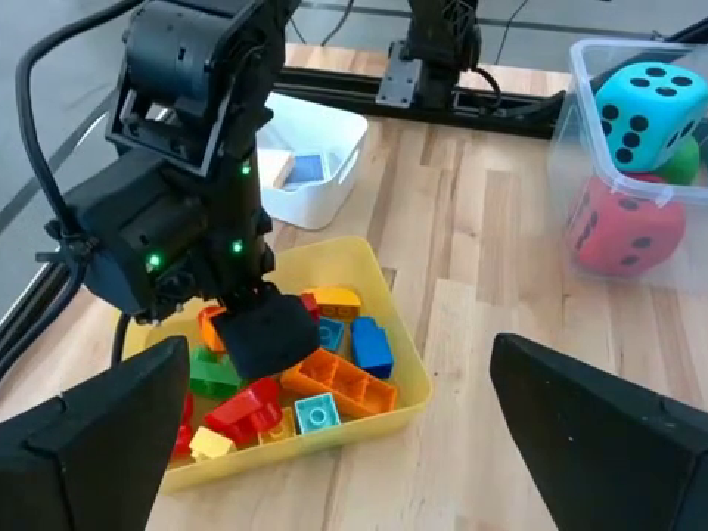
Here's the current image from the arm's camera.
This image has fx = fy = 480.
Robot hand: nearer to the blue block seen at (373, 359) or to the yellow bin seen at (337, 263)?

the blue block

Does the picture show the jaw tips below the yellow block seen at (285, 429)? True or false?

false

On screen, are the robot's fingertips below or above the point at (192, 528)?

above

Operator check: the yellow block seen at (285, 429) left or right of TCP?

left

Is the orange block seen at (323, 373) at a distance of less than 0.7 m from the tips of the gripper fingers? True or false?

true

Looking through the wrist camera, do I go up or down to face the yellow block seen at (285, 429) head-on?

down

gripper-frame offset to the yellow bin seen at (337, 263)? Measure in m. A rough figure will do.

0.03 m right, then 0.11 m down, then 0.38 m forward

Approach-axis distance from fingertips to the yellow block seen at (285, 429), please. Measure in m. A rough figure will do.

0.24 m

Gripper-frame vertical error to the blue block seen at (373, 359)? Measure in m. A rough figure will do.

0.17 m down

